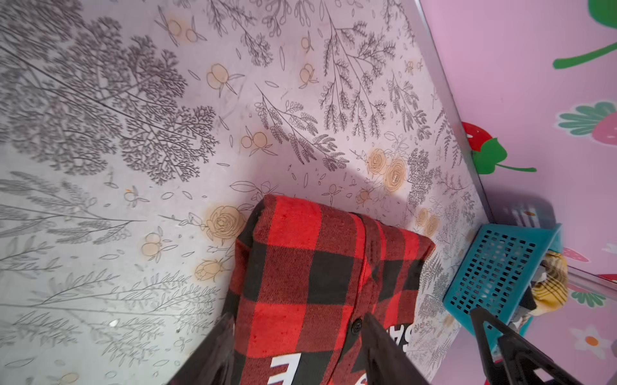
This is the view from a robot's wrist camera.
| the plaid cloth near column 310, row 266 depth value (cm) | 17 |
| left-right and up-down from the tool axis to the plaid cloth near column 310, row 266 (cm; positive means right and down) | 1, 3 |
